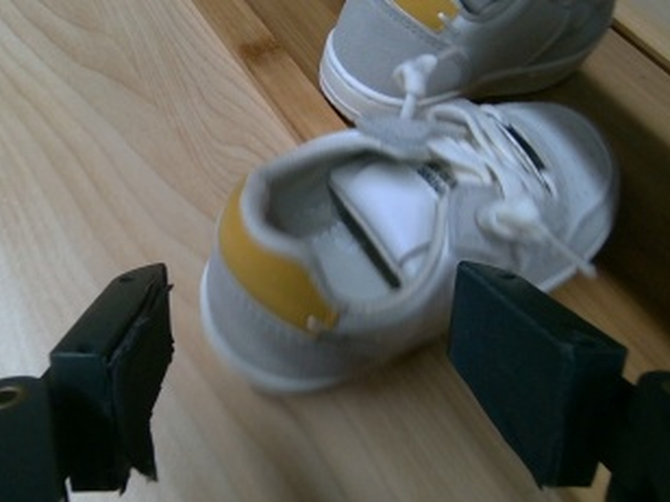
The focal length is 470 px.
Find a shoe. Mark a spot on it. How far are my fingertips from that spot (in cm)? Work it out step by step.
Where the fingertips would meet: pixel (308, 288), depth ≈ 11.2 cm
Shoe: pixel (433, 51), depth ≈ 18.7 cm
Ahead = object depth - fingertip depth = 18.7 - 11.2 = 7.5 cm
Right of the fingertips ≈ 5.6 cm
Down from the fingertips ≈ -9.0 cm
Straight-line distance = √(ahead² + right² + down²) = √(7.5² + 5.6² + (-9.0)²) = 13.0 cm
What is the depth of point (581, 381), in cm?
6.5
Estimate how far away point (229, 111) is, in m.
0.220
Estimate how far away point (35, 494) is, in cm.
4.8
